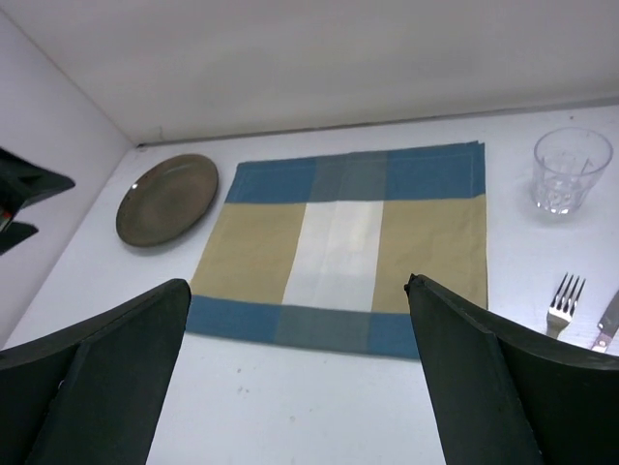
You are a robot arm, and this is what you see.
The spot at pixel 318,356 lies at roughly 517 mm from the camera.
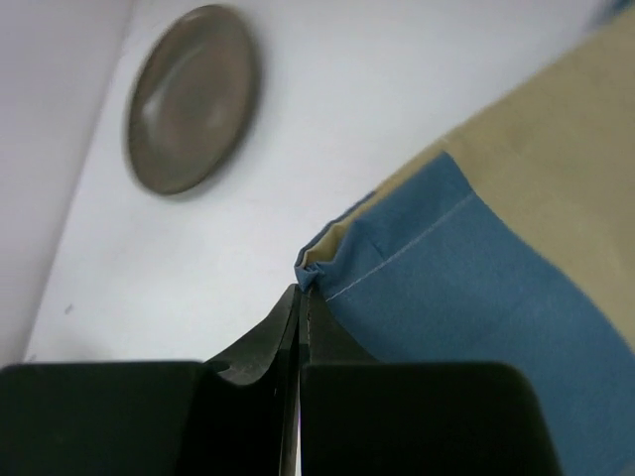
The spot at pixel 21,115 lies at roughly 573 mm from the camera.
